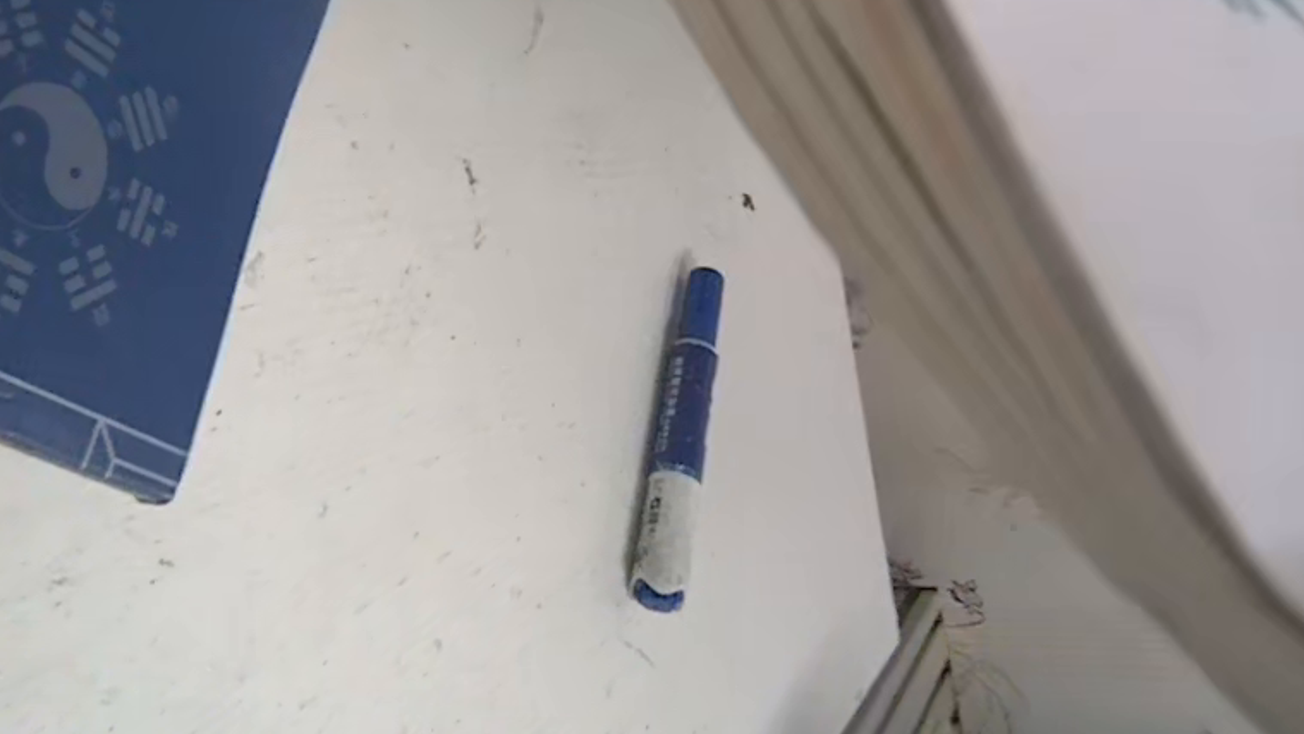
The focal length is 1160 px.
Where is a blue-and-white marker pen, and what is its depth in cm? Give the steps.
Pixel: (691, 361)
Edge pixels: (655, 608), (703, 266)
Size in pixels = √((703 - 655)² + (608 - 266)²) = 345 px
Actual size ≈ 12.8 cm
Distance = focal length · actual size / size in pixels = 1160 · 12.8 / 345 = 43.0 cm
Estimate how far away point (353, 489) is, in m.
0.296
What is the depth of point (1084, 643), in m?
0.694
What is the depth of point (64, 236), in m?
0.205
